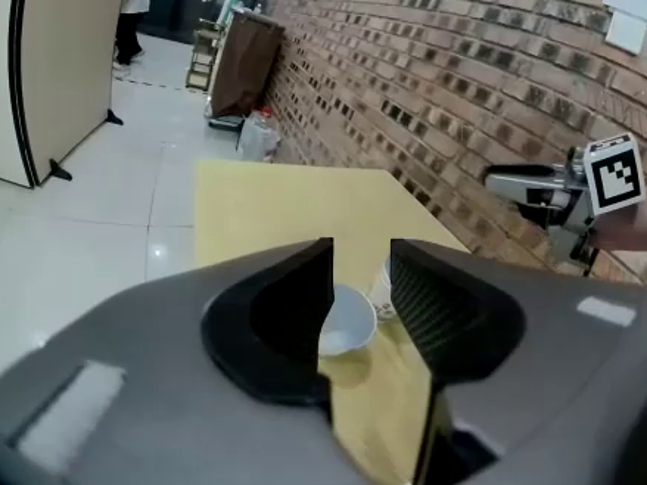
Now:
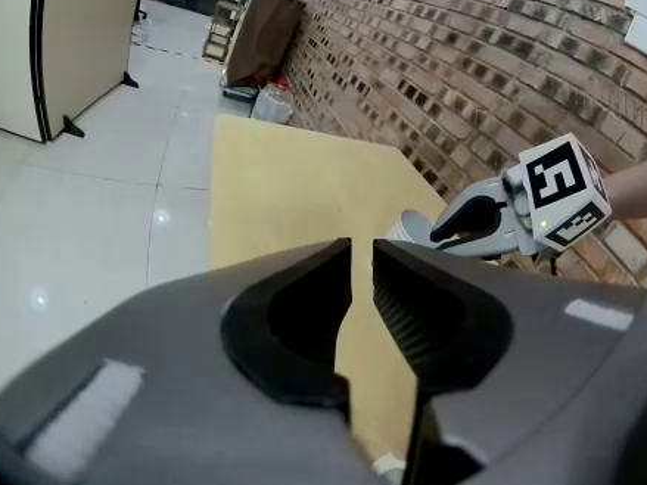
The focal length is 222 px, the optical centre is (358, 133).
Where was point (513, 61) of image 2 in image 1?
[494, 73]
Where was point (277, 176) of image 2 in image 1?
[262, 221]
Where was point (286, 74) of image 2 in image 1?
[271, 100]
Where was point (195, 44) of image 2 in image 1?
[178, 75]
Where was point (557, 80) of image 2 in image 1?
[541, 88]
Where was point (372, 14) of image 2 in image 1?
[349, 34]
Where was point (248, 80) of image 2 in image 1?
[232, 109]
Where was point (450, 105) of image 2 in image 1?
[435, 123]
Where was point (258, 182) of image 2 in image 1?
[243, 230]
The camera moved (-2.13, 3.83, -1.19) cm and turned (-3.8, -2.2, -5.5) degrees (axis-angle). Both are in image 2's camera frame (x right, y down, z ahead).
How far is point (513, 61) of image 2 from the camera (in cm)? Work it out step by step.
Match in image 1: (494, 73)
Lens distortion: too large to triangulate
Estimated depth: about 53.9 cm
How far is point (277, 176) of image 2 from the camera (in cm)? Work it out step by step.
Match in image 1: (262, 221)
Lens distortion: too large to triangulate
Estimated depth: about 39.4 cm
